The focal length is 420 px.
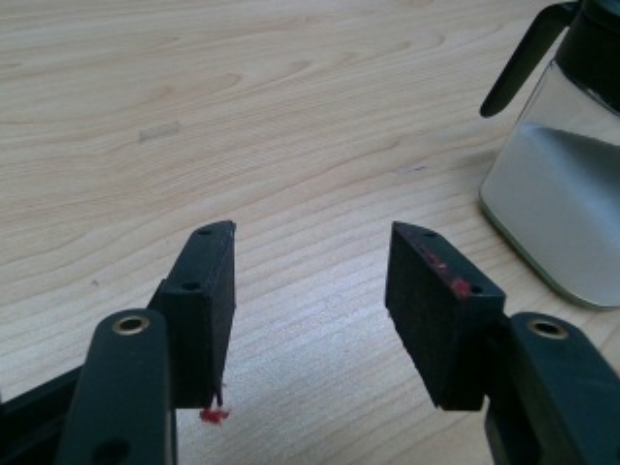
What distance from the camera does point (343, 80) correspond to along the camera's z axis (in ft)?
0.860

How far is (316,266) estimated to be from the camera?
0.534 ft

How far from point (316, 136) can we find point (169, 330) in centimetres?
16.5

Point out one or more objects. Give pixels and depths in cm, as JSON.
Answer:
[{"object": "jar", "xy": [584, 206], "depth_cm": 15.5}]

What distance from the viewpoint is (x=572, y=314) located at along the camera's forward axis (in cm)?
16.3

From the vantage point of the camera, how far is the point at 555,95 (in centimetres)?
16.3

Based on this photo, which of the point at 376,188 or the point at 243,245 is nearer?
the point at 243,245

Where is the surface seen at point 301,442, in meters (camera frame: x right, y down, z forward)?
(-0.003, 0.060, 0.120)

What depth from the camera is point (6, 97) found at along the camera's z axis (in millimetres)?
211

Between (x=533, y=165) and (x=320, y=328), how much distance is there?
0.104 m

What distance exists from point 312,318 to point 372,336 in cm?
2.1

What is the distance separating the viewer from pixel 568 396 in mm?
55

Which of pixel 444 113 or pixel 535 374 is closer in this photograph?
pixel 535 374

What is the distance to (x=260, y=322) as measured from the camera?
0.470 feet

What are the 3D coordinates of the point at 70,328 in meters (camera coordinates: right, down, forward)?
(-0.079, 0.032, 0.132)

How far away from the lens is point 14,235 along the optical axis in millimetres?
153

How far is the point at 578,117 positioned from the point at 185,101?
0.181m
